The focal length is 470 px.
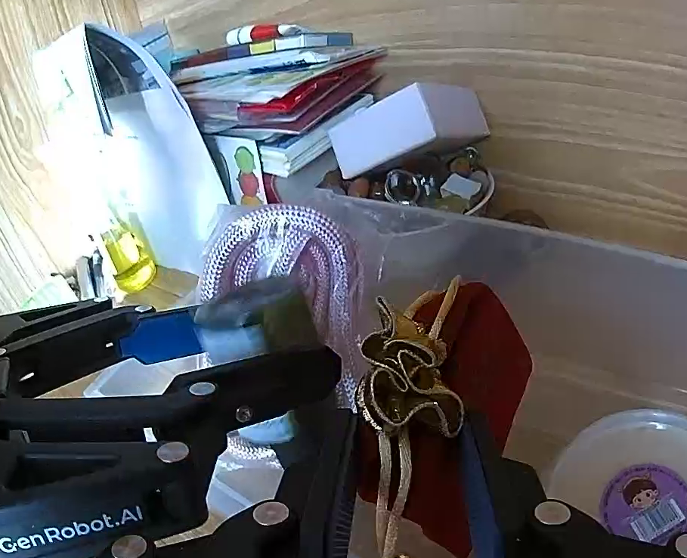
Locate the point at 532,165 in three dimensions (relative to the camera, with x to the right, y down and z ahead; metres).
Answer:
(0.124, -0.077, 0.288)

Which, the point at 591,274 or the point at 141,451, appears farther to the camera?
the point at 591,274

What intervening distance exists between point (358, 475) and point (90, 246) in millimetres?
444

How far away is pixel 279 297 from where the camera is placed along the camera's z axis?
0.501 feet

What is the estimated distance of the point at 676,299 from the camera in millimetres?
161

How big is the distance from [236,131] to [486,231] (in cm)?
16.9

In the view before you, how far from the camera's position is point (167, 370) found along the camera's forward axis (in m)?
0.195

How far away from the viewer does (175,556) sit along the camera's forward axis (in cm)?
6.8

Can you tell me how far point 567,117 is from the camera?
255 mm

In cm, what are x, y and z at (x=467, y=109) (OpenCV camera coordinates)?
(7.4, -10.7, 27.1)

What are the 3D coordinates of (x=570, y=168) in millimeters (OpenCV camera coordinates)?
(145, -74, 273)

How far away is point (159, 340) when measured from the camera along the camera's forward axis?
0.166 m

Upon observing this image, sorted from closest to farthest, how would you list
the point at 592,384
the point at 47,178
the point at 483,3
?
the point at 592,384
the point at 483,3
the point at 47,178

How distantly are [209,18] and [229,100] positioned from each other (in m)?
0.190

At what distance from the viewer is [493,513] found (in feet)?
0.230

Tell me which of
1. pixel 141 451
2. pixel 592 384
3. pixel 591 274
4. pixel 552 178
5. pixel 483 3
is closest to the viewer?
pixel 141 451

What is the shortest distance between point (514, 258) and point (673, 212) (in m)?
0.139

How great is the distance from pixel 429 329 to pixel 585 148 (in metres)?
0.204

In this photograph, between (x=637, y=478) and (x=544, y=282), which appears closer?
(x=637, y=478)

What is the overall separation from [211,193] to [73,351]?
6.64 inches

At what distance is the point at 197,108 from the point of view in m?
0.269

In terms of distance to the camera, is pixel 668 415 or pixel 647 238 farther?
pixel 647 238

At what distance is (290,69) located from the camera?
263 millimetres
